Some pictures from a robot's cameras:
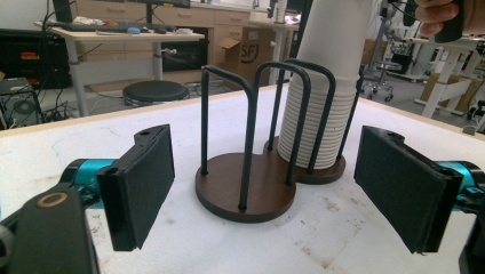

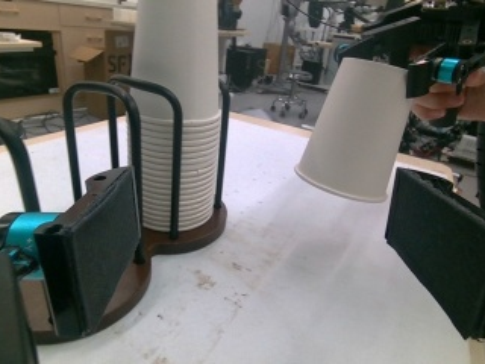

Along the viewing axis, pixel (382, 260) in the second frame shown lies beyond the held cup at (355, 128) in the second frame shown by 5.6 cm.
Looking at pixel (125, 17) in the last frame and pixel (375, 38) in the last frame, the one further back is pixel (125, 17) in the last frame.
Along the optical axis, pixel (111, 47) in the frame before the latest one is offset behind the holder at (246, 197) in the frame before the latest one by 182.6 cm.
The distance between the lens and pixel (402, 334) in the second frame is 22.0 cm.
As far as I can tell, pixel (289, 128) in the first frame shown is 29.2 cm from the camera.
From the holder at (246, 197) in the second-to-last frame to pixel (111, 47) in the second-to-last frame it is 227.3 cm.
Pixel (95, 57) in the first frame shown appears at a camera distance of 201.5 cm.
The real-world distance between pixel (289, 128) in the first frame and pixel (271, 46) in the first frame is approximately 244.3 cm.
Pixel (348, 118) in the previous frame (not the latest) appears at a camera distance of 28.9 cm.
